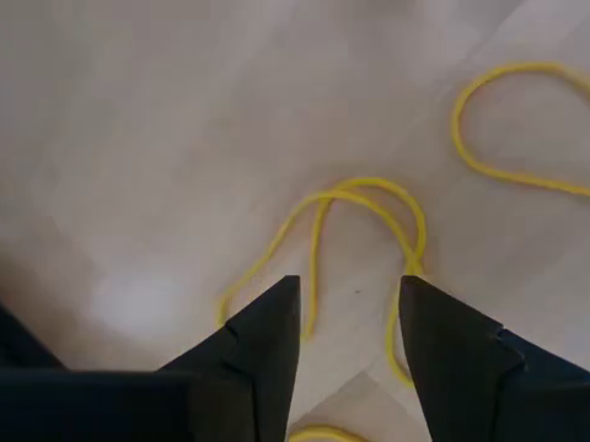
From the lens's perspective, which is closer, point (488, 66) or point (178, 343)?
point (488, 66)

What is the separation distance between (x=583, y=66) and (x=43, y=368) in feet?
0.740

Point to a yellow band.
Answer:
(375, 206)

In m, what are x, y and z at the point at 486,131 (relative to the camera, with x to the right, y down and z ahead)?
(0.051, -0.024, 0.104)

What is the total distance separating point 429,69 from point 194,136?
0.075 m

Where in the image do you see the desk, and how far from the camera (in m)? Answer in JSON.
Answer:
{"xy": [100, 135], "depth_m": 0.144}

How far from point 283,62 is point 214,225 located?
0.058 metres

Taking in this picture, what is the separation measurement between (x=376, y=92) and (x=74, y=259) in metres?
0.135

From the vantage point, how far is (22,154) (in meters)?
0.158

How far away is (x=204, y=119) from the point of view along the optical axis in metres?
0.130

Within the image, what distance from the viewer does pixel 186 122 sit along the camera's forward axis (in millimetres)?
132

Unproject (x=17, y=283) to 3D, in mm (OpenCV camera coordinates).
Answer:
(-122, 27, 179)

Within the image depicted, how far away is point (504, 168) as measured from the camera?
0.344ft

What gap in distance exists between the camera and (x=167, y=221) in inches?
5.69

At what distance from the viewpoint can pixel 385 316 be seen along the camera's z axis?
0.416ft

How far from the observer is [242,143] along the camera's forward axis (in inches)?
5.01

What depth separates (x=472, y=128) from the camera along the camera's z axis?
0.344ft

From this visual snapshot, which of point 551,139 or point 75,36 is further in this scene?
point 75,36

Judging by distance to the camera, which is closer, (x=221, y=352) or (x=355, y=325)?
(x=221, y=352)
